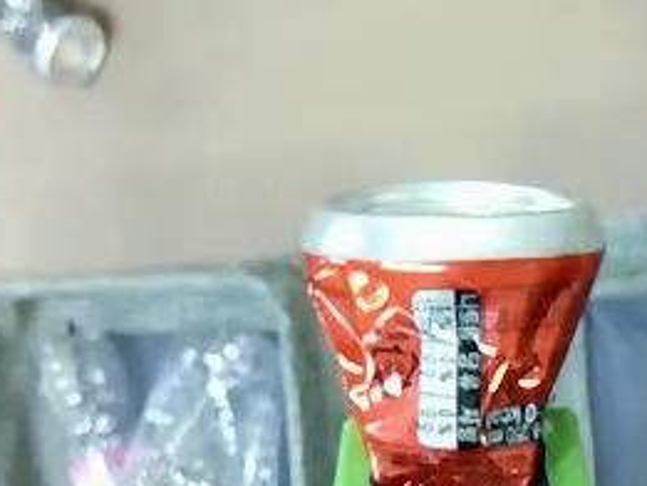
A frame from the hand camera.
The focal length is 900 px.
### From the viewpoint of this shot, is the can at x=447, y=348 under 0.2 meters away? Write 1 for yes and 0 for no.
1

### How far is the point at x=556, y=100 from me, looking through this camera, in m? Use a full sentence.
The point at x=556, y=100 appears at a camera distance of 0.410 meters.

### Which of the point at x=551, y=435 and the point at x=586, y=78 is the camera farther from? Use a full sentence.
Of the pair the point at x=551, y=435 and the point at x=586, y=78, the one farther out is the point at x=586, y=78.

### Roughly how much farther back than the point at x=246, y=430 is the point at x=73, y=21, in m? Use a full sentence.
Along the depth axis, the point at x=73, y=21 lies beyond the point at x=246, y=430 by 0.101 meters.

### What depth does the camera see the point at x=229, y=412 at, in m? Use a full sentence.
The image puts the point at x=229, y=412 at a depth of 0.466 meters.

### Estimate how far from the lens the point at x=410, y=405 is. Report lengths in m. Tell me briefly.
The camera depth at the point at x=410, y=405 is 0.123 meters.

